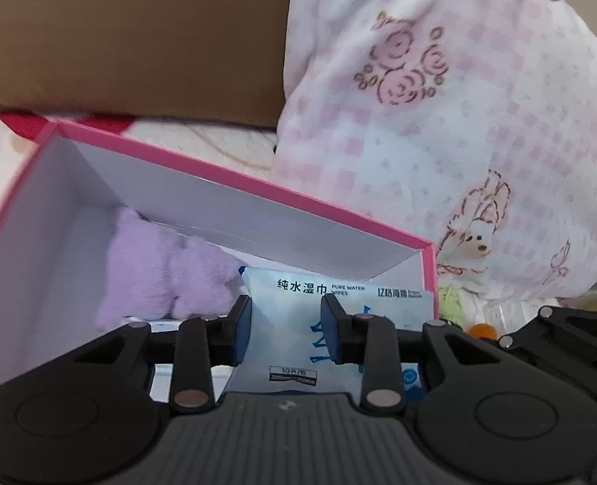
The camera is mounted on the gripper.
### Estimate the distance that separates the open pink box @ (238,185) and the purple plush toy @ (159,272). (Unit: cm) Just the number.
7.7

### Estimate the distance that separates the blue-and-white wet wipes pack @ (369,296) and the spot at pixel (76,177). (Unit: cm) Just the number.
20.6

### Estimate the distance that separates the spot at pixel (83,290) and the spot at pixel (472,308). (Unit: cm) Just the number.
39.1

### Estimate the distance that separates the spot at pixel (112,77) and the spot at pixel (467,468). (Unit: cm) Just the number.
30.2

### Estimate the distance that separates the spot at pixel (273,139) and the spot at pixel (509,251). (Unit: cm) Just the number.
27.8

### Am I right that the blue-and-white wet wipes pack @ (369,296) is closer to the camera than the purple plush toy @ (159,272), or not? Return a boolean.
true

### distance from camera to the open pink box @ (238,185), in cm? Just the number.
18.2

